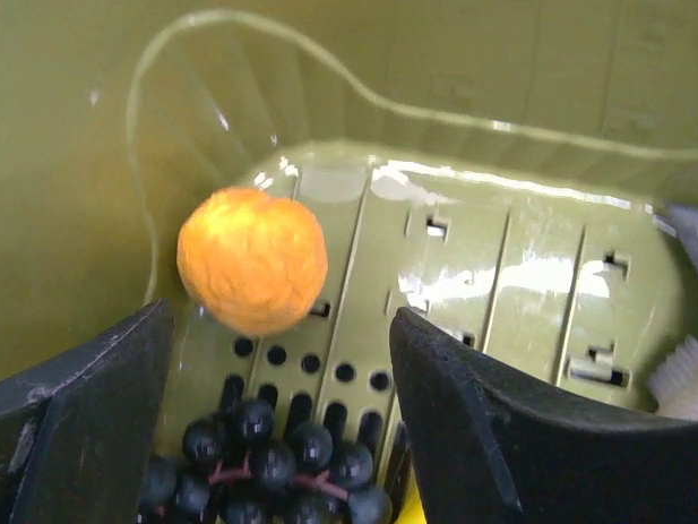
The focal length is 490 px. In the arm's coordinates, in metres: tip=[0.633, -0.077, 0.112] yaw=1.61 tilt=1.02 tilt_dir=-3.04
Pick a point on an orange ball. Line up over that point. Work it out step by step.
Orange ball: at (225, 238)
Spot straight below the gripper: (299, 321)
Gap right in the image: about -0.018 m
Gap up in the image: about 0.026 m
Image right, in the arm's axes = (cos(yaw), sin(yaw)) = (cos(1.61), sin(1.61)) = (-0.039, 0.999)
Image up, in the arm's axes = (-sin(yaw), cos(yaw)) = (-0.999, -0.039)
Move = gap right * image right + gap up * image up = -0.018 * (-0.039, 0.999) + 0.026 * (-0.999, -0.039) = (-0.025, -0.019) m
Goal = tip + move = (0.633, -0.077) + (-0.025, -0.019) = (0.608, -0.096) m
Length of the move = sqrt((-0.025)^2 + (-0.019)^2) = 0.031 m
Lined up to begin with (within 0.02 m)? 0.031 >= 0.02, so no
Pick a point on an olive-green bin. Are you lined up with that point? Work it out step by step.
Olive-green bin: at (485, 117)
Spot straight below the gripper: (299, 321)
Gap right in the image: about 0.072 m
Gap up in the image: about 0.073 m
Image right, in the arm's axes = (cos(yaw), sin(yaw)) = (cos(1.61), sin(1.61)) = (-0.039, 0.999)
Image up, in the arm's axes = (-sin(yaw), cos(yaw)) = (-0.999, -0.039)
Move = gap right * image right + gap up * image up = 0.072 * (-0.039, 0.999) + 0.073 * (-0.999, -0.039) = (-0.076, 0.069) m
Goal = tip + move = (0.633, -0.077) + (-0.076, 0.069) = (0.557, -0.008) m
Length of the move = sqrt((-0.076)^2 + 0.069^2) = 0.103 m
Lined up (within 0.02 m)? 0.103 >= 0.02, so no
